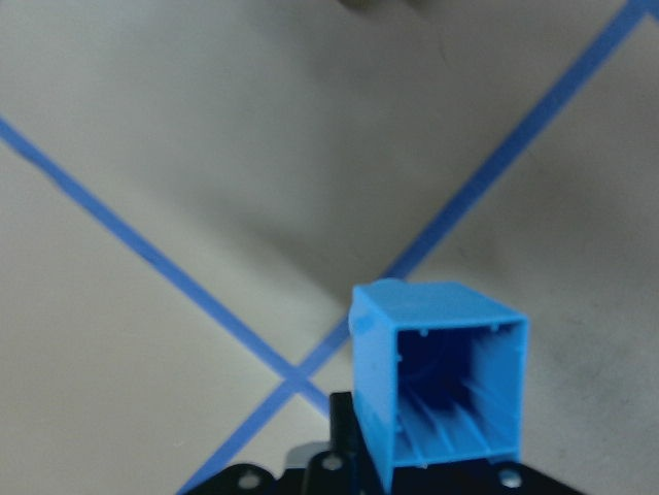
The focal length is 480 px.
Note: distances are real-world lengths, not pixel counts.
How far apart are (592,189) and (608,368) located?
8.9 centimetres

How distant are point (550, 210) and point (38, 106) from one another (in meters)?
0.262

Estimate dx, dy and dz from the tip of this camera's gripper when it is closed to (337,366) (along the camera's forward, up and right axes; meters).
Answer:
(0.097, -0.005, -0.010)

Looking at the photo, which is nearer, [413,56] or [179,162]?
[413,56]

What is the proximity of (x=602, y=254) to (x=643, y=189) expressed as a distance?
0.034 metres

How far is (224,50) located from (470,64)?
0.380ft

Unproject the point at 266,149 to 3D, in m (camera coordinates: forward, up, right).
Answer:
(0.238, 0.050, -0.033)

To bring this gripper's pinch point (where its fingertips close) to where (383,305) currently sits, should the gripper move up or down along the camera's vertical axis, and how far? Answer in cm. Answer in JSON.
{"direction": "up", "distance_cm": 4.4}

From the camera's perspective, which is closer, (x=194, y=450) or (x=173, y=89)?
(x=173, y=89)

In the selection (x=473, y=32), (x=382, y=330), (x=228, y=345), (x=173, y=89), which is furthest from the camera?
(x=228, y=345)

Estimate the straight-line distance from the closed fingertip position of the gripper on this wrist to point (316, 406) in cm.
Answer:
10.9

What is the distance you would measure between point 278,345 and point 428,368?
128mm

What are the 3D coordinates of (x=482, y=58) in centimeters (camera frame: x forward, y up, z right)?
(21.7, 8.7, 6.8)

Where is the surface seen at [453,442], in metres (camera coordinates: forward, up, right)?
(0.115, -0.046, 0.029)

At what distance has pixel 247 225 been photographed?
0.247m

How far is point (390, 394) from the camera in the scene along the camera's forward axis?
109 mm

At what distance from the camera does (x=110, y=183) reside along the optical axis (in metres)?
0.251

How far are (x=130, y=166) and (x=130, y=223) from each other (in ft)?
0.098

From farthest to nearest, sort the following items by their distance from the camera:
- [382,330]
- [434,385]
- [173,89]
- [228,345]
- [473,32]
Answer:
1. [228,345]
2. [173,89]
3. [473,32]
4. [434,385]
5. [382,330]

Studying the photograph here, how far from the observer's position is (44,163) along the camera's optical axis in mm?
254

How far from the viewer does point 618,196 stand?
22.1 cm

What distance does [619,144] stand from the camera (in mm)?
217

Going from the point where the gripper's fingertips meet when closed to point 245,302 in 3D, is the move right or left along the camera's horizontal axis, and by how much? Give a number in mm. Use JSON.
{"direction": "left", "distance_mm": 59}

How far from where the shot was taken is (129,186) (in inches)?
9.86

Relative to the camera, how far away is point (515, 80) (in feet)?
0.713

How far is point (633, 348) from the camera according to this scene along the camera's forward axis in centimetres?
23.3

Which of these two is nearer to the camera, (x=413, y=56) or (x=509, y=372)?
(x=509, y=372)
